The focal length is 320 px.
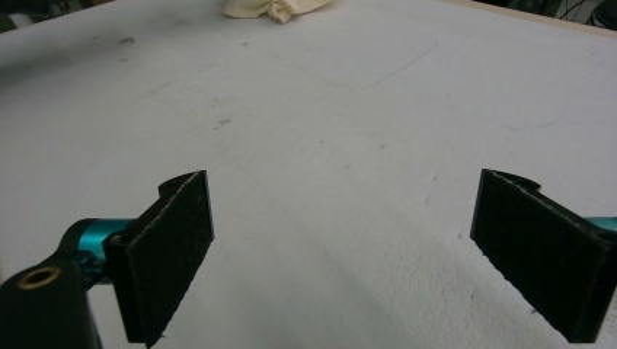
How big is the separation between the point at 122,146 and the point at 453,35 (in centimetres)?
33.7

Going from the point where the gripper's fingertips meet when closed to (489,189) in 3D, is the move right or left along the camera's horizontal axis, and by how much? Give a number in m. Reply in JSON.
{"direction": "right", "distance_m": 0.044}

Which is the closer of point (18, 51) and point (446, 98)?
point (446, 98)

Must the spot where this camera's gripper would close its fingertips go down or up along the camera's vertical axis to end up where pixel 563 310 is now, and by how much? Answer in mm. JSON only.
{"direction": "down", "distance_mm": 23}

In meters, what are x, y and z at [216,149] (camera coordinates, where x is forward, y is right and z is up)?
(0.234, -0.068, 0.018)

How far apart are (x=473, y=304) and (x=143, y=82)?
330 mm

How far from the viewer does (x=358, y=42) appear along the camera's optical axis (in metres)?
0.339

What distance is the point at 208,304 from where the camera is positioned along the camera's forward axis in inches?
6.04

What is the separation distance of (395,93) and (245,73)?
14.5 cm

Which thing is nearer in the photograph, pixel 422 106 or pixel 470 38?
pixel 422 106

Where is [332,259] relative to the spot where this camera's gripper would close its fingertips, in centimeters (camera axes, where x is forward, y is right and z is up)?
(5.3, 0.4, -3.8)

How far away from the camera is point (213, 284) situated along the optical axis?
16.1 cm

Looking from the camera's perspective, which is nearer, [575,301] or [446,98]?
[575,301]

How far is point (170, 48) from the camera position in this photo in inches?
14.26

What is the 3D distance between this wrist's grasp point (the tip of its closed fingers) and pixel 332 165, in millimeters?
103

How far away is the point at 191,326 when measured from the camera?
14.7 centimetres

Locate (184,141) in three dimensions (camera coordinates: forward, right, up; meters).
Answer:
(0.243, -0.095, 0.025)

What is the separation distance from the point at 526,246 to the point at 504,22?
370 millimetres

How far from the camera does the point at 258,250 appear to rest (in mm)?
172

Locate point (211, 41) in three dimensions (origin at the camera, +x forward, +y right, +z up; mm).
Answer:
(369, -113, 156)

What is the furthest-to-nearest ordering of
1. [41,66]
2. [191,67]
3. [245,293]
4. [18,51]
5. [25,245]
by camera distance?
1. [18,51]
2. [41,66]
3. [191,67]
4. [25,245]
5. [245,293]

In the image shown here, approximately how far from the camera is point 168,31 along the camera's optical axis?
40.0 centimetres

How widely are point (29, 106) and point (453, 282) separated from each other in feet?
1.254

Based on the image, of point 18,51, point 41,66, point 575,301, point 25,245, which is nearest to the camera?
point 575,301

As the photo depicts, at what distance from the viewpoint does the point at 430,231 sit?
0.172 m

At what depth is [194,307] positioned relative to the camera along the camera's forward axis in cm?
15.3

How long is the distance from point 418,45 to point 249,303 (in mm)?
297
